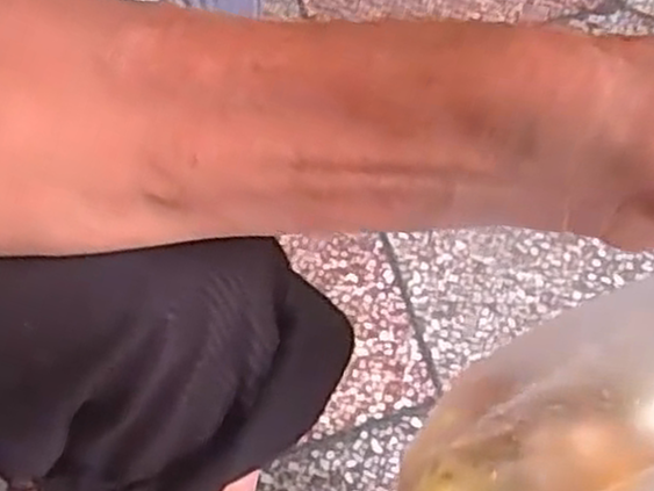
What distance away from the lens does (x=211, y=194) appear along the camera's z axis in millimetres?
236

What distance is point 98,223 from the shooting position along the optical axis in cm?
24.4

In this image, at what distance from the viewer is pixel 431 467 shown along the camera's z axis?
41.5 centimetres

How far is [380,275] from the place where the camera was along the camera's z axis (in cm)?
83.7

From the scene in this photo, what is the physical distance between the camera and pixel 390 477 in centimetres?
74.1

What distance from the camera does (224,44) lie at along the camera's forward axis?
0.227 metres

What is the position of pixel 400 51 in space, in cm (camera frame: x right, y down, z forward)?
(1.7, -4.5, 20.9)

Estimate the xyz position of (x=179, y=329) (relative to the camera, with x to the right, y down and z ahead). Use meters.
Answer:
(-0.049, 0.028, 0.297)

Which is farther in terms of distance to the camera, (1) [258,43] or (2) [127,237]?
(2) [127,237]

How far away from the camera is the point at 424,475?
1.367ft

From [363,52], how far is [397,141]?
2.2 cm

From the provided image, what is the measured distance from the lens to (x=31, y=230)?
0.803 ft

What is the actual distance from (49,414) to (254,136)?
5.62 inches

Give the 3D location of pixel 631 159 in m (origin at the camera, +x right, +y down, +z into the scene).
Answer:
(0.068, -0.019, 0.201)

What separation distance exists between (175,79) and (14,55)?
43 millimetres

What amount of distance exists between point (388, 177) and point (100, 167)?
0.248ft

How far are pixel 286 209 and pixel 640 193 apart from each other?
3.46 inches

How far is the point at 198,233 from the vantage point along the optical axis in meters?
0.251
